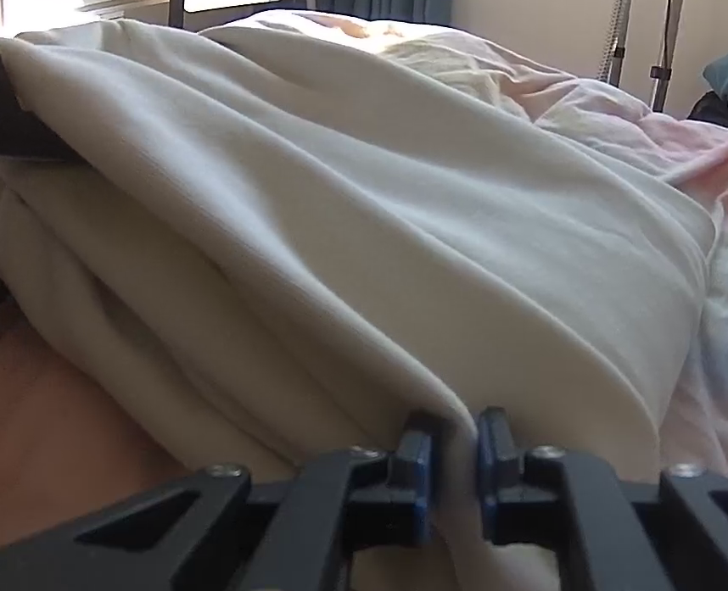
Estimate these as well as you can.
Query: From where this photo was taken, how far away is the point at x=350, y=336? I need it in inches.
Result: Somewhere near 5.3 in.
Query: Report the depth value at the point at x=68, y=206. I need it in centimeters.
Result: Approximately 18.0 cm.
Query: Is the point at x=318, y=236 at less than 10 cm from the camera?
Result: no
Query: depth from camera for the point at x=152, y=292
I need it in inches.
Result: Depth: 6.3 in.
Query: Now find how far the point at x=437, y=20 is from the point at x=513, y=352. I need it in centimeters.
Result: Around 180.7 cm.
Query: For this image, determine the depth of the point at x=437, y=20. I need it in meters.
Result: The point at x=437, y=20 sits about 1.744 m away.
